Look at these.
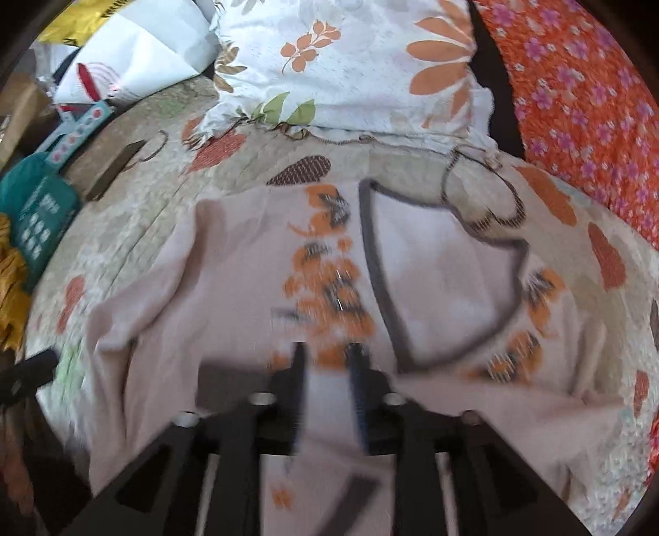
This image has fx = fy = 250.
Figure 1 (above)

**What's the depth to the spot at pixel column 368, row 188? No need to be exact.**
About 226 mm from the camera.

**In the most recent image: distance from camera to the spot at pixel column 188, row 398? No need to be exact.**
The camera is 158 mm from the spot at pixel column 188, row 398.

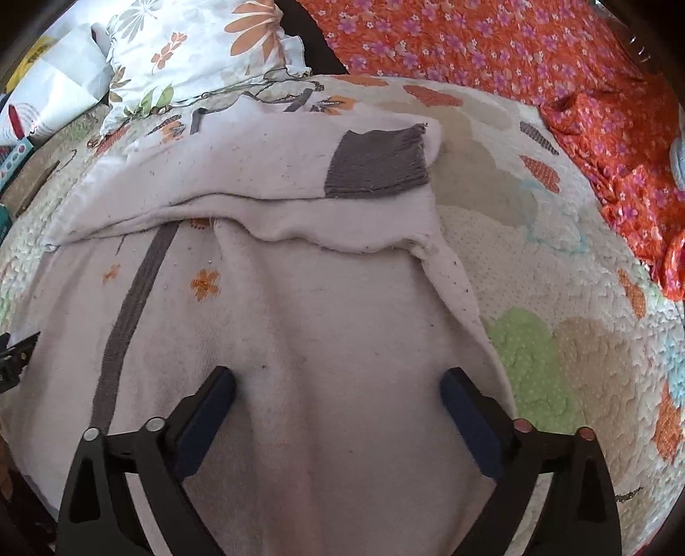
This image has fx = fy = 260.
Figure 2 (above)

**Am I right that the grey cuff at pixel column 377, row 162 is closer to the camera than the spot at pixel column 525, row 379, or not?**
nope

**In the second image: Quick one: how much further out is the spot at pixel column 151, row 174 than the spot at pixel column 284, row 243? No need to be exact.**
Depth difference is 34 mm.

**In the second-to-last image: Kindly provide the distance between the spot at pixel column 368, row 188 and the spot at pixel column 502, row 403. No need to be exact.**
Roughly 212 mm.

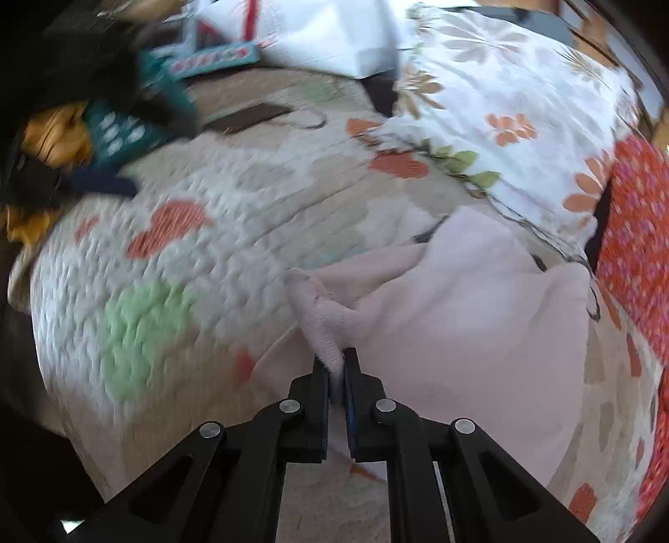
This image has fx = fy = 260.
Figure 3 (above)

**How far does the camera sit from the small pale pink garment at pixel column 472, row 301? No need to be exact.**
Somewhere near 171 mm.

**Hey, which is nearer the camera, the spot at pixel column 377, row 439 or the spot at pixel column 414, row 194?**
Going with the spot at pixel column 377, row 439.

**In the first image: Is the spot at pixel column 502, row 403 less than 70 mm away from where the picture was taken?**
nope

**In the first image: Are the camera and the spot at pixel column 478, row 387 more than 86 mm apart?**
yep

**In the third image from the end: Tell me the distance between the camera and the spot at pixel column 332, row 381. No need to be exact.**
Roughly 150 mm from the viewpoint.

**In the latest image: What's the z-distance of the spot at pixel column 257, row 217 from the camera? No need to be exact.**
It's about 231 mm away.

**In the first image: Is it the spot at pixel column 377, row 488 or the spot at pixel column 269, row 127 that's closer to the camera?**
The spot at pixel column 377, row 488.

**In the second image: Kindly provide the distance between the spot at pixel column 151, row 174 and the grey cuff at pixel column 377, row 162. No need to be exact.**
Best guess: 198 mm.

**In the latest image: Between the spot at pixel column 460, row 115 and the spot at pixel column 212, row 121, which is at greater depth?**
It would be the spot at pixel column 212, row 121.

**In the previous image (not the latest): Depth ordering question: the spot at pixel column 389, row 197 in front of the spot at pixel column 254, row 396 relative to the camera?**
nope

